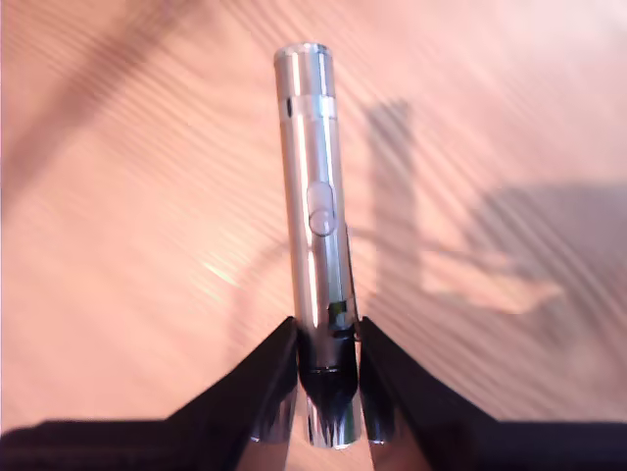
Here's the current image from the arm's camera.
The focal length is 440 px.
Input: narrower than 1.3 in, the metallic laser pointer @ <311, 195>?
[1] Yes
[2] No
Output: 1
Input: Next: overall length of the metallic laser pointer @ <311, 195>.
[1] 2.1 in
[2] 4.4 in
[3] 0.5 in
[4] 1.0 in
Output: 2
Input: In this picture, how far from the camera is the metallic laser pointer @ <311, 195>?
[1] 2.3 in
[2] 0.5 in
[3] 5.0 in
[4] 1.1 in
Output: 3
